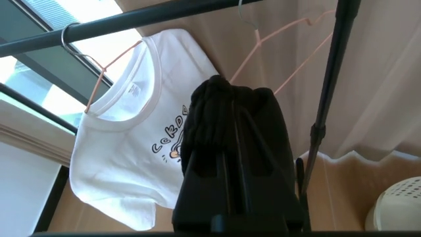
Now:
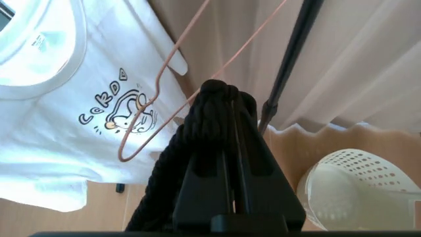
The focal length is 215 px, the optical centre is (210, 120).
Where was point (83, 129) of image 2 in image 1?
[154, 157]
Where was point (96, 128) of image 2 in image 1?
[163, 156]
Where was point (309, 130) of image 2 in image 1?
[370, 158]
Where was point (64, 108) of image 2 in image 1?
[143, 139]
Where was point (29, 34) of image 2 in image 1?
[128, 84]
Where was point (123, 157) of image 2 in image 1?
hidden
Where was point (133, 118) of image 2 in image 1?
hidden
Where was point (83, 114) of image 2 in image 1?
[155, 144]
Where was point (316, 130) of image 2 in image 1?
[378, 158]
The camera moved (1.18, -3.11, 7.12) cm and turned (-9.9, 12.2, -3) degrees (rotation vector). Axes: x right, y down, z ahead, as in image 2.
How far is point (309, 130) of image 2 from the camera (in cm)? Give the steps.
Same point in image 1: (370, 158)
Lens distortion: small
Corrected for the turn = (370, 158) rotated by (9.9, -12.2, 3) degrees = (305, 124)
Disparity in y = 124 - 130 = -6 px, too small to triangulate
Estimated depth ≈ 126.3 cm
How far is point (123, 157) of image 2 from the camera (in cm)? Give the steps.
Same point in image 1: hidden, so can't triangulate
Estimated depth ≈ 68.5 cm
